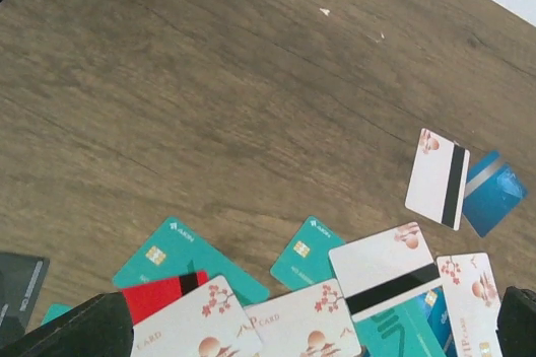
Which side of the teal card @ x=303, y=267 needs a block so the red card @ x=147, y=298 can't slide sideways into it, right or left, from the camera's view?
left
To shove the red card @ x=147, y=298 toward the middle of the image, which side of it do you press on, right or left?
left
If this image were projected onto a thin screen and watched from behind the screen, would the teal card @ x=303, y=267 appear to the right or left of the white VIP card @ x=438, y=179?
right
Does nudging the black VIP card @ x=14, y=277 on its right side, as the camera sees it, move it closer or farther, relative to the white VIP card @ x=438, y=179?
farther
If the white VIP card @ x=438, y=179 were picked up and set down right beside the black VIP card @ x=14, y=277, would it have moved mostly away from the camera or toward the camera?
toward the camera
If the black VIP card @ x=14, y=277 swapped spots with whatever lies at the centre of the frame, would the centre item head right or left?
left
